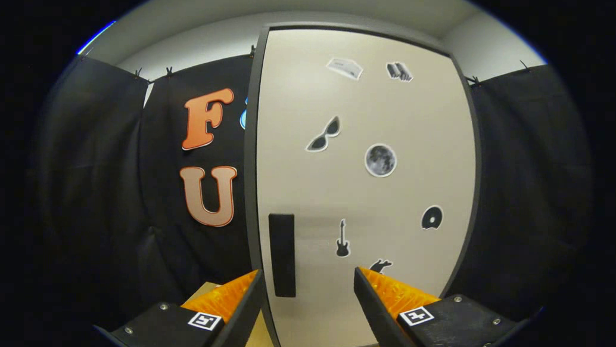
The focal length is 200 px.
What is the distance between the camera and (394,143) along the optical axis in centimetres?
29.8

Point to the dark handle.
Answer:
[281,254]

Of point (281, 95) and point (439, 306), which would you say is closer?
point (439, 306)

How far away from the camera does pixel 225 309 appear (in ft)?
0.26

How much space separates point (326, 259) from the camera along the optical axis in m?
0.30

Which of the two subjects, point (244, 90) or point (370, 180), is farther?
point (244, 90)

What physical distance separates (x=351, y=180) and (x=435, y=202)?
0.17m

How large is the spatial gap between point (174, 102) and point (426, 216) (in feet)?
3.83

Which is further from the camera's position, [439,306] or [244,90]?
[244,90]

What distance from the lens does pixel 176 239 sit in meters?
0.80

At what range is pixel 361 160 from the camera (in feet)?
0.98

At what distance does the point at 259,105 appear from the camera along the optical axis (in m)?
0.30

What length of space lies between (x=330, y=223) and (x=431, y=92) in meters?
0.34

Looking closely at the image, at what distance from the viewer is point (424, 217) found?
0.30 m

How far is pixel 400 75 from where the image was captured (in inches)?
11.58

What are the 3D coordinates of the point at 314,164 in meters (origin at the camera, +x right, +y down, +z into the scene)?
(0.010, -0.016, 0.299)

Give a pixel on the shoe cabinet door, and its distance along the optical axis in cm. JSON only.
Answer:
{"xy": [366, 195], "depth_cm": 30.1}

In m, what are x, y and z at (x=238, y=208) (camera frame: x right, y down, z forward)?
(-0.299, 0.168, 0.791)

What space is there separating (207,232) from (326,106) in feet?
2.75
